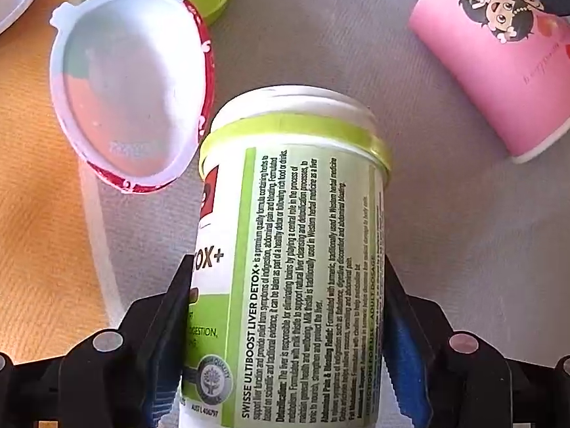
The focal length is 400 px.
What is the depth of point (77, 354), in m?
0.068
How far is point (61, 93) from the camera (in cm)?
11.5
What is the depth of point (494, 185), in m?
0.174
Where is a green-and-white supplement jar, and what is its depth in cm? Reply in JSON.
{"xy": [287, 265], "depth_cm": 8.2}
